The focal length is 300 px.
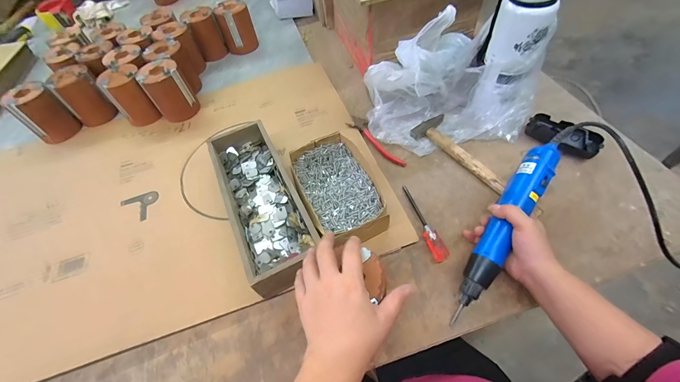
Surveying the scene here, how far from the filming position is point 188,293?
42.1cm

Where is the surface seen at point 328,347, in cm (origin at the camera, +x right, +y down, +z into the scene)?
(-1.0, 13.4, 25.4)

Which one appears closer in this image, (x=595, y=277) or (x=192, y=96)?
(x=595, y=277)

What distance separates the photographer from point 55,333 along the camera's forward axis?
40.5cm

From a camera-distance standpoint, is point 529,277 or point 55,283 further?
point 55,283

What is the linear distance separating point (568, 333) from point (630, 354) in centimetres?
4.9

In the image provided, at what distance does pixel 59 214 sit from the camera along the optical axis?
0.514m

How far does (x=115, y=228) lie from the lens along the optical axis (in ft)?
1.598

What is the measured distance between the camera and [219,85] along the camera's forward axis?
0.692 metres

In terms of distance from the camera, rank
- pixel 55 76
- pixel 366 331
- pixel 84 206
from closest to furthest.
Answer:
pixel 366 331 < pixel 84 206 < pixel 55 76

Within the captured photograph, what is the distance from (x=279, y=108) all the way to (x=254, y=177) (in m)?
0.200

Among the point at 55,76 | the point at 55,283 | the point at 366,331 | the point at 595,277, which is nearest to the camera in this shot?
the point at 366,331

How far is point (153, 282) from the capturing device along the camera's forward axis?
432 mm

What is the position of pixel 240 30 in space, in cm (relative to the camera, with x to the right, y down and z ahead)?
(-23.9, -38.5, 71.5)

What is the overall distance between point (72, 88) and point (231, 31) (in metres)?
0.345

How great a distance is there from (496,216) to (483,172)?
0.114 meters

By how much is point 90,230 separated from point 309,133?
1.324 ft

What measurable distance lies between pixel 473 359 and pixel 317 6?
885 mm

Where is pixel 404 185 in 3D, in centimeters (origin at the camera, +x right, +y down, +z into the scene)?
(10.8, -0.9, 49.8)

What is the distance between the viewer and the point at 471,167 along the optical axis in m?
0.492

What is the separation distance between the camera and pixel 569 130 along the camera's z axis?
40.3 cm

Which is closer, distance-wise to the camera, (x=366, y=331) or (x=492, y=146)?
(x=366, y=331)

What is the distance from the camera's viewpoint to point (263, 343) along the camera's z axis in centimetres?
38.1
